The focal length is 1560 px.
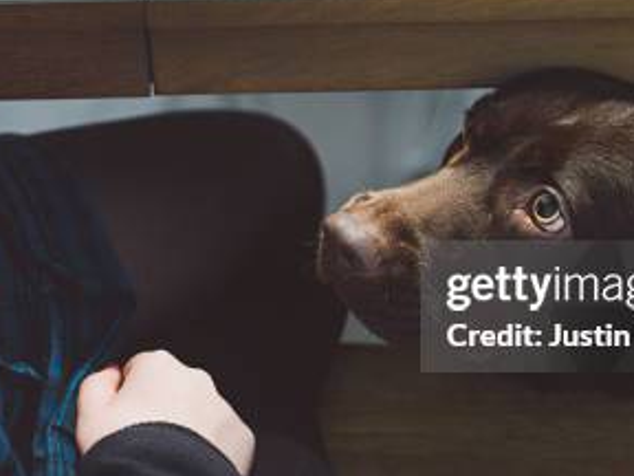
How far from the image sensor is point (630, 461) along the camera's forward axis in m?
1.40

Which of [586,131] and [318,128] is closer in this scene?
[586,131]

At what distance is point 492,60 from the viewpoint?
126 cm

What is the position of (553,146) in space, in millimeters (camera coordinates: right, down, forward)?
(207, -80, 1363)

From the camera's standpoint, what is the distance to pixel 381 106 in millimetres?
2086

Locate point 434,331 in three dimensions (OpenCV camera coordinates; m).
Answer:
(0.11, 0.08, 1.43)

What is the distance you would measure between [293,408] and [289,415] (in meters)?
0.01

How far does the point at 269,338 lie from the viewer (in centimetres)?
139

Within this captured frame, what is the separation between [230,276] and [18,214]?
22cm

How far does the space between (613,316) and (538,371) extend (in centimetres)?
9

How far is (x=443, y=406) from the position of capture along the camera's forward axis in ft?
4.73

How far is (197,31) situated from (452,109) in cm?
86

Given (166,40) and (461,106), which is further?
(461,106)

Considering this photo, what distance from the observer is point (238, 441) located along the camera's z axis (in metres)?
1.14

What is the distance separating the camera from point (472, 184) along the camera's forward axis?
1427mm

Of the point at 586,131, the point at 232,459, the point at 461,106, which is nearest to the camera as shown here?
the point at 232,459

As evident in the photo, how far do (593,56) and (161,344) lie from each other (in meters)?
0.44

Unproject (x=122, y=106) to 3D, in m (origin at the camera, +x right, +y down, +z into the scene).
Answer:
(-0.27, -0.18, 2.15)

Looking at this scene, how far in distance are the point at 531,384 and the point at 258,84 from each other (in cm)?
40

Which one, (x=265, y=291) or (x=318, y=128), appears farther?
(x=318, y=128)

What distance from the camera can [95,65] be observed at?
126 centimetres

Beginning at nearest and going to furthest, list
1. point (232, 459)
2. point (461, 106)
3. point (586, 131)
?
point (232, 459) < point (586, 131) < point (461, 106)

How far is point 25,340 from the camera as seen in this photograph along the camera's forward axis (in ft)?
3.96
